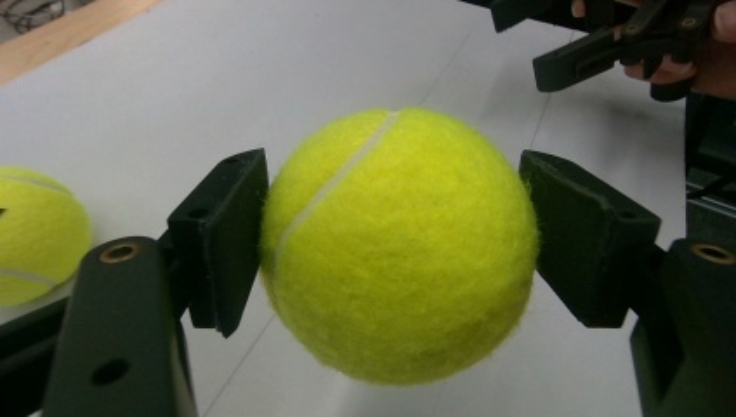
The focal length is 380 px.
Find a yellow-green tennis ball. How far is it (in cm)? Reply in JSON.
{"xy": [44, 221], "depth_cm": 17.2}
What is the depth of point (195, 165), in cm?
25.8
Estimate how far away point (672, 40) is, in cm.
19.5
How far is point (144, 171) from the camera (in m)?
0.253
